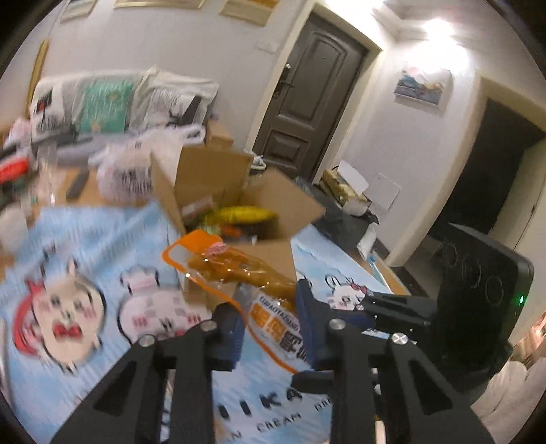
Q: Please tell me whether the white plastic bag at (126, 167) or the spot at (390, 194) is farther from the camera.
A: The spot at (390, 194), it's more distant.
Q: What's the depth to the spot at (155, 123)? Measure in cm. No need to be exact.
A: 115 cm from the camera.
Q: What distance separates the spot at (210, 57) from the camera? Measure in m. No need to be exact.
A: That's 1.16 m.
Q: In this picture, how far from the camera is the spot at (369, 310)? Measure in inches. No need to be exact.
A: 7 in, roughly.
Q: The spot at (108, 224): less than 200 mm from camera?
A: no
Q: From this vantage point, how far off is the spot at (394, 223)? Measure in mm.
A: Estimated at 1627 mm.
